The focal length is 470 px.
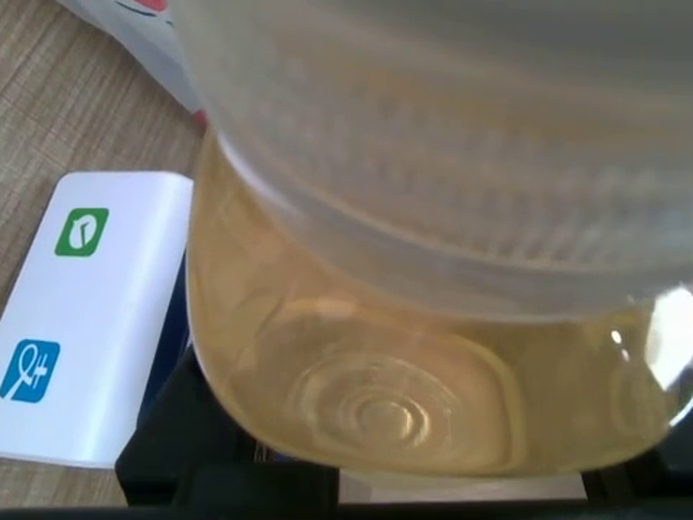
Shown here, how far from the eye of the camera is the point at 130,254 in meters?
0.150

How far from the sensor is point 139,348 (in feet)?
0.459

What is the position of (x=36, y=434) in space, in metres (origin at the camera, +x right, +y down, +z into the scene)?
(-0.084, 0.047, 0.131)

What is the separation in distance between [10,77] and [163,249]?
0.259 ft

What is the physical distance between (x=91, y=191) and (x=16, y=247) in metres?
0.030

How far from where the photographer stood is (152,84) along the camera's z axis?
21.5 cm

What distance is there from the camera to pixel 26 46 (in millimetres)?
165

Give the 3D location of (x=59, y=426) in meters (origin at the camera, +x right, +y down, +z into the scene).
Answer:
(-0.077, 0.045, 0.131)

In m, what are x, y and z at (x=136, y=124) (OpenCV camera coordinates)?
(-0.091, -0.058, 0.208)

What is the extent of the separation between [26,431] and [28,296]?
41 mm

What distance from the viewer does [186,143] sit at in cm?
23.5

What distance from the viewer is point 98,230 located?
156 millimetres

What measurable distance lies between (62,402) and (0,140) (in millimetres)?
88

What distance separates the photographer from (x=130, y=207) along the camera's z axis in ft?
0.516

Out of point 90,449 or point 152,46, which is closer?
point 90,449

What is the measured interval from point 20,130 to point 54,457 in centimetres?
10.7

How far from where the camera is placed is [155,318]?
14.4 cm

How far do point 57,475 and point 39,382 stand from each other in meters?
0.056

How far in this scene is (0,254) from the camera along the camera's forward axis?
15.5cm
